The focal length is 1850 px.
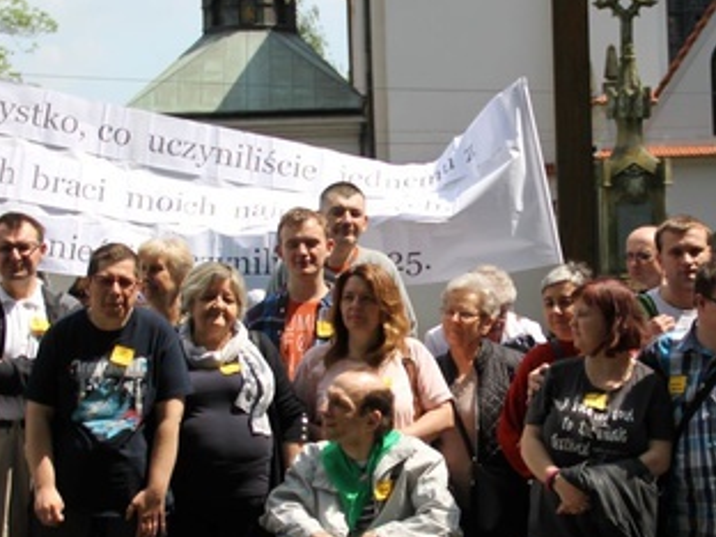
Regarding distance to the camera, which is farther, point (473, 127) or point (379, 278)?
point (473, 127)

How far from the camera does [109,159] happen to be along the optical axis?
10.3m

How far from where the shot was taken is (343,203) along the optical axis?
8344 millimetres

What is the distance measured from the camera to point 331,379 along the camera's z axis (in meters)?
7.45

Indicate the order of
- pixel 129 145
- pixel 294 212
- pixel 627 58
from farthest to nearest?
pixel 627 58
pixel 129 145
pixel 294 212

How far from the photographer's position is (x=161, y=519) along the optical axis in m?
7.15

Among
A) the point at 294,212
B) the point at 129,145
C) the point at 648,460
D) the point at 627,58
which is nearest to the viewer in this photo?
the point at 648,460

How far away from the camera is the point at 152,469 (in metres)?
7.15

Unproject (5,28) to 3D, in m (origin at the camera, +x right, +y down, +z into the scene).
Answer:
(-8.03, -5.47, 43.15)

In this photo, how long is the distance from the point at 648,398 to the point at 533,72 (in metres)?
36.3

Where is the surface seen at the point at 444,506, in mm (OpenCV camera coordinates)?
(325, 900, 6967)

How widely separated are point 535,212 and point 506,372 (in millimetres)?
2891

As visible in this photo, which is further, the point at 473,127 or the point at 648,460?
the point at 473,127

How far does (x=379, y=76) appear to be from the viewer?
141 ft

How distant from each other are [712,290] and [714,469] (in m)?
0.66

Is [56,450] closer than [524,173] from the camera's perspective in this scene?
Yes

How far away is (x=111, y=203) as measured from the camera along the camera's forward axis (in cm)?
1019

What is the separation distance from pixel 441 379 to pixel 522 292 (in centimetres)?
2888

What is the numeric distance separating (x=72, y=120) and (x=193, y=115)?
39972 millimetres

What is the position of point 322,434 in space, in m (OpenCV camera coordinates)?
(-0.14, 0.66, 7.33)

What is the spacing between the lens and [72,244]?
9.99 metres

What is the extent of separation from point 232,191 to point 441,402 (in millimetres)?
3424

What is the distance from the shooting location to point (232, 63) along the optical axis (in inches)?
2129
